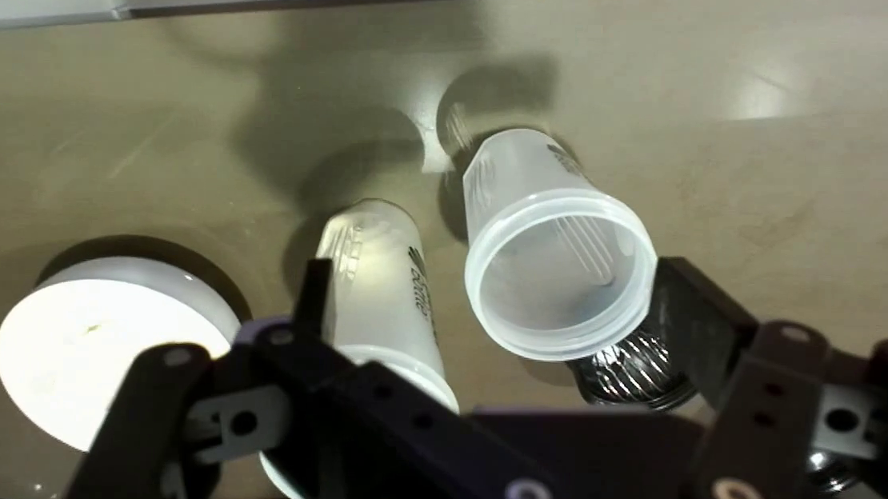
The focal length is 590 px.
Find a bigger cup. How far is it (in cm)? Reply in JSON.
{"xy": [562, 256], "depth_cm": 35.8}
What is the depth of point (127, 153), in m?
0.39
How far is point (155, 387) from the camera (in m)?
0.10
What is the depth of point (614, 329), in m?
0.30
